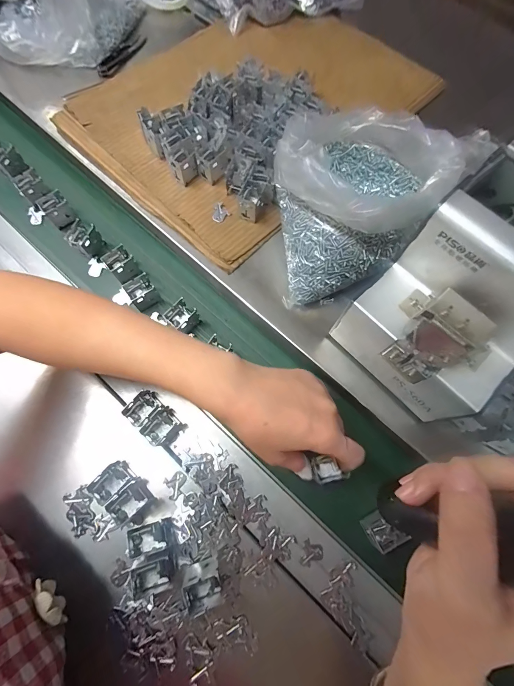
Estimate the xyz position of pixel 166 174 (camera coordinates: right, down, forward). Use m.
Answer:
(-0.108, -0.201, 0.374)

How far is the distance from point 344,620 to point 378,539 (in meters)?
0.075

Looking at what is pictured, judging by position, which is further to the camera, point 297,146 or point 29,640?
point 297,146

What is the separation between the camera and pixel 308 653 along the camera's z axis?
0.404m

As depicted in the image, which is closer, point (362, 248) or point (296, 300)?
point (362, 248)

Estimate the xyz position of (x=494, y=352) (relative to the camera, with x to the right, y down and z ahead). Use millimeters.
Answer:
(180, 7, 238)

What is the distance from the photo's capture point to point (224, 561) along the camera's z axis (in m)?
0.273

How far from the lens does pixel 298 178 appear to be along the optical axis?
0.274 m

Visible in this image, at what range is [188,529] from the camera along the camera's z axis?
281 mm

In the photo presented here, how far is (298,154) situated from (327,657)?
57.0cm

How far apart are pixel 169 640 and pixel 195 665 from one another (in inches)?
1.10

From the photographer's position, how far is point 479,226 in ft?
0.653

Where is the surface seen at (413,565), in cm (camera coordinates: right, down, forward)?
(8.7, 12.4, 17.4)

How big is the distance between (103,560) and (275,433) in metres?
0.195

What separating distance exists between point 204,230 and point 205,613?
14.42 inches

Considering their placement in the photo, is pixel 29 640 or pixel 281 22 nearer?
pixel 29 640

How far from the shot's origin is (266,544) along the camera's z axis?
0.284 metres

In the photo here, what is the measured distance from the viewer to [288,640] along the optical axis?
0.429 meters

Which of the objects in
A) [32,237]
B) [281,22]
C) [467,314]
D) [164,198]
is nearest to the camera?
[467,314]

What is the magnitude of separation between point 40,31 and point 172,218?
1.016ft

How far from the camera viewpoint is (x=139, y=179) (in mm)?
366

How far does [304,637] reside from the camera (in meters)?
0.425

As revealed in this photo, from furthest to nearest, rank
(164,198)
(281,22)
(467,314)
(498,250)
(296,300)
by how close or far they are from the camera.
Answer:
1. (281,22)
2. (164,198)
3. (296,300)
4. (467,314)
5. (498,250)
